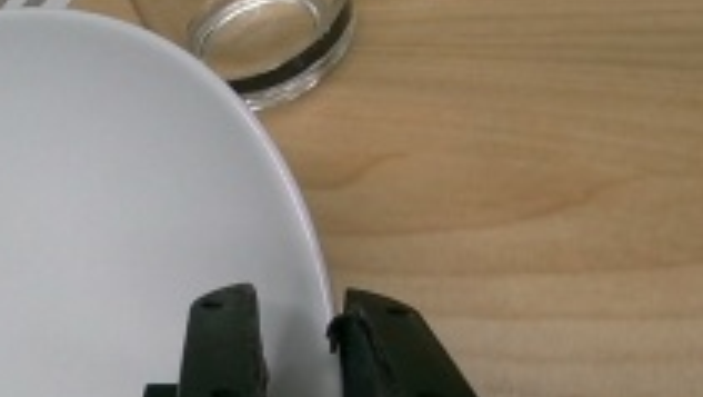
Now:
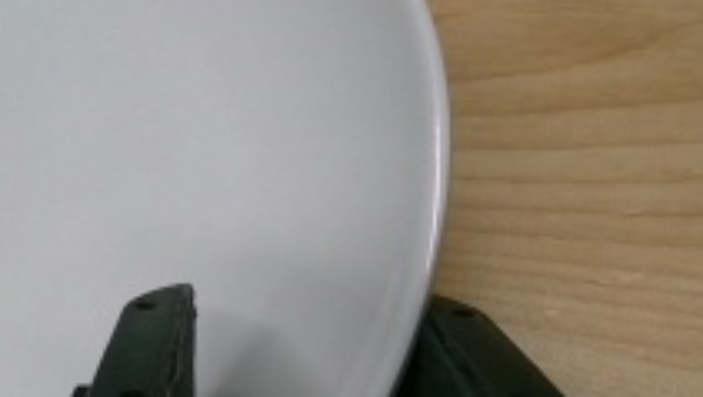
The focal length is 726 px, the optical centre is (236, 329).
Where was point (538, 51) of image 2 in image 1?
[477, 202]
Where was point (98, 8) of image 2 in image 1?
[36, 167]
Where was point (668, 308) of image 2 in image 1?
out of view
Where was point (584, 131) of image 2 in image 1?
[522, 298]
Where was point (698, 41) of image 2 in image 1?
[633, 200]
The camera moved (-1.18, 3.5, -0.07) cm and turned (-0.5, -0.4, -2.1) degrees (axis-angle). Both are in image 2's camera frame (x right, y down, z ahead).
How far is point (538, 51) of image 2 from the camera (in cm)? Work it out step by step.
Match in image 1: (477, 202)
Lens distortion: small
Corrected for the turn = (477, 202) rotated by (0.5, 0.4, 2.1) degrees = (488, 204)
Disparity in y = 204 - 51 = 153 px
Pixels from centre = 204 - 329 = -125 px
Depth = (focal length · move down - pixels from centre · move ahead) / disparity = (726 · 3.5 - (-125) · (-0.07)) / 153 = (2541 - 8.75) / 153 = 2532.25 / 153 = 16.6 cm
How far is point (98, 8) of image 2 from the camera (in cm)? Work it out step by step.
Match in image 1: (36, 167)
Lens distortion: small
Corrected for the turn = (36, 167) rotated by (0.5, 0.4, 2.1) degrees = (47, 154)
Disparity in y = 154 - 8 = 146 px
Pixels from centre = 154 - 329 = -175 px
Depth = (focal length · move down - pixels from centre · move ahead) / disparity = (726 · 3.5 - (-175) · (-0.07)) / 146 = (2541 - 12.25) / 146 = 2528.75 / 146 = 17.3 cm
